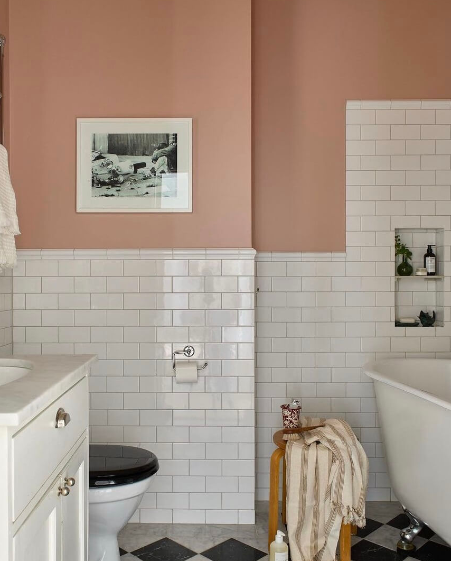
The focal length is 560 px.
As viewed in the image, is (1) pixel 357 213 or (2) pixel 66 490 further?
(1) pixel 357 213

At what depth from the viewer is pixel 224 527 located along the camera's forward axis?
276 cm

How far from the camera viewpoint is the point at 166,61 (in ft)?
9.47

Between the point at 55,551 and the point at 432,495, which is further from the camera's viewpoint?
the point at 432,495

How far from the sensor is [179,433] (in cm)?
283

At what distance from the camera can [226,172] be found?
2868mm

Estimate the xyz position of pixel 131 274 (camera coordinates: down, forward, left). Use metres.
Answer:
(-0.03, 2.84, 0.48)

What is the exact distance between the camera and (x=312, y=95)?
324cm

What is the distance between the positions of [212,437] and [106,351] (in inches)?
27.5

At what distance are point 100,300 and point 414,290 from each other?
182cm

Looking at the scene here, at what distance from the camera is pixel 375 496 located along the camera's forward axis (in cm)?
316

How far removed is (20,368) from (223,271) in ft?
4.71

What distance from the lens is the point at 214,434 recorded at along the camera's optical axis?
2.83m

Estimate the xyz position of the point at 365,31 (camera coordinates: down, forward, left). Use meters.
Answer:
(-1.40, 3.25, -0.79)

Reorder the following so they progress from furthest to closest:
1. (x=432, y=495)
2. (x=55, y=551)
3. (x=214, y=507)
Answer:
(x=214, y=507) → (x=432, y=495) → (x=55, y=551)

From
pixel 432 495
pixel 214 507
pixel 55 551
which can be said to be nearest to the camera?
pixel 55 551

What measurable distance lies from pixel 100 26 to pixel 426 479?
2619 mm

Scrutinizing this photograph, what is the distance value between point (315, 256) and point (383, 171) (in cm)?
62

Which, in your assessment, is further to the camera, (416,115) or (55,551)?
(416,115)

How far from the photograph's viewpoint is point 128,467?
6.89 ft

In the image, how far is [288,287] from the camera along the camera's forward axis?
3.19 m

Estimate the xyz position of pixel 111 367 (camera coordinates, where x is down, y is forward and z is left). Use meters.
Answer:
(0.45, 2.83, 0.58)

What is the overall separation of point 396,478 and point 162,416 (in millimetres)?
1152
